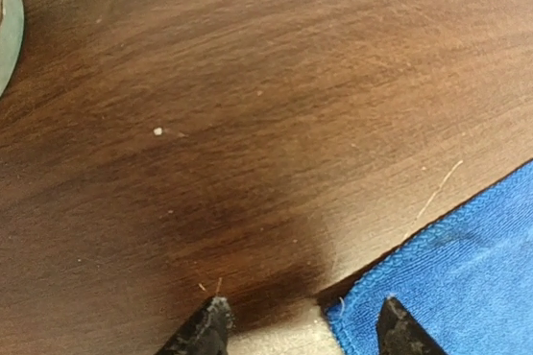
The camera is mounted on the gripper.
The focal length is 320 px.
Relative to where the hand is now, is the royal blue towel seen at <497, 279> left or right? Right.
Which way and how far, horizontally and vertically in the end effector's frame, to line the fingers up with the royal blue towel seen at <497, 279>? Right by 10.0 cm and down by 3.0 cm.
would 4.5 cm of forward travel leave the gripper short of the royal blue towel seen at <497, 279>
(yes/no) No.
